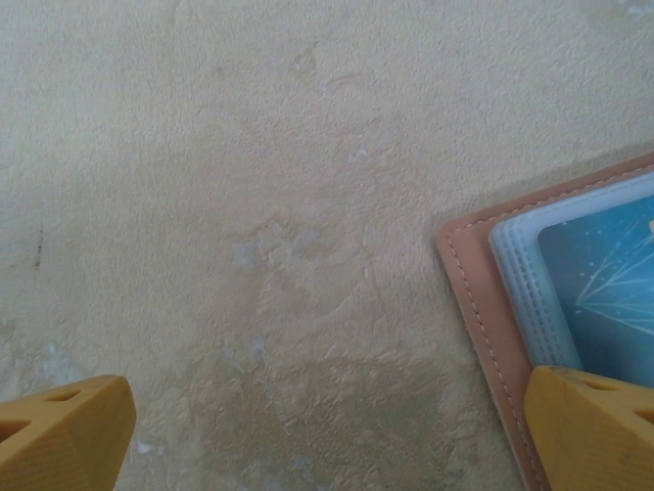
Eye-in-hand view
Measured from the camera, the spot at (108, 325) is 0.123 m away.
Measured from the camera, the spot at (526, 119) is 0.109 m away.
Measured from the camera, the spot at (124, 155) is 0.132 m away.
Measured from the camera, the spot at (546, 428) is 0.087 m away.
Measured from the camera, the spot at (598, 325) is 0.090 m away.
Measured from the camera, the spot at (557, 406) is 0.083 m away.
